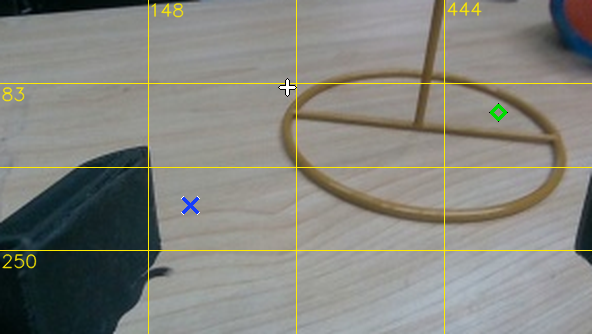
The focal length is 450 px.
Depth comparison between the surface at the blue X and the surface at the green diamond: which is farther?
the surface at the green diamond
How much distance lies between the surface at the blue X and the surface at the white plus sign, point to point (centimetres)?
13 cm
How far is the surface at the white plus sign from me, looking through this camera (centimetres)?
31 cm
